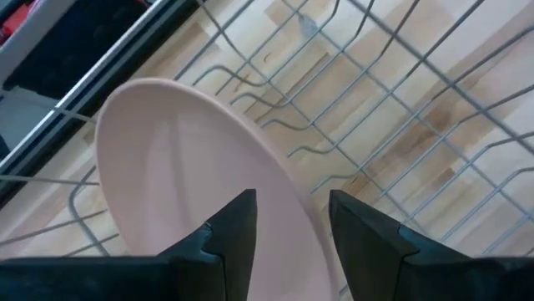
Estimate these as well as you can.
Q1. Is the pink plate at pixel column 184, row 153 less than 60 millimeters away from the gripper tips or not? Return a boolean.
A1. false

